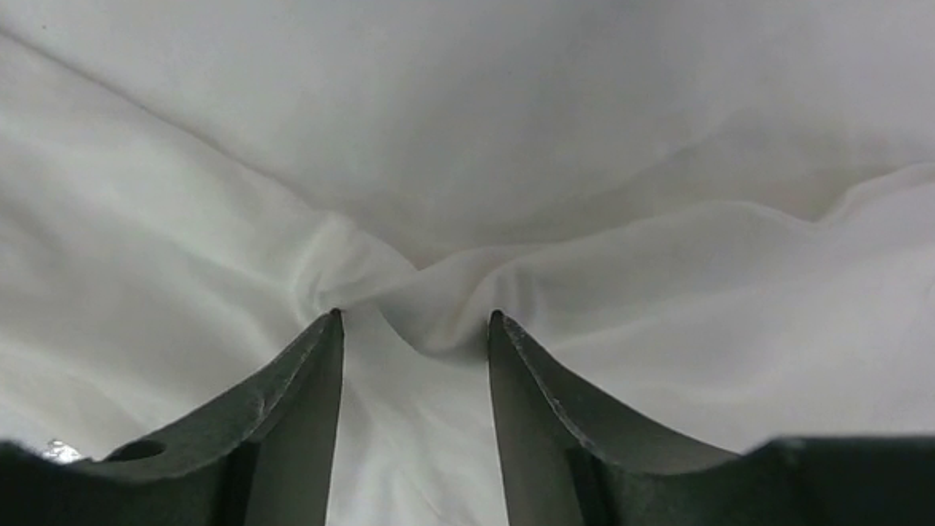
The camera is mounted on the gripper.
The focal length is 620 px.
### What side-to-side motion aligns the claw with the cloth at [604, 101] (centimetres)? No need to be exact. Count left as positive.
-4

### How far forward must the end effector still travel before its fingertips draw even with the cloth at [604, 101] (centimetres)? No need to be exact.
4

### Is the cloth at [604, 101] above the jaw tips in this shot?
yes

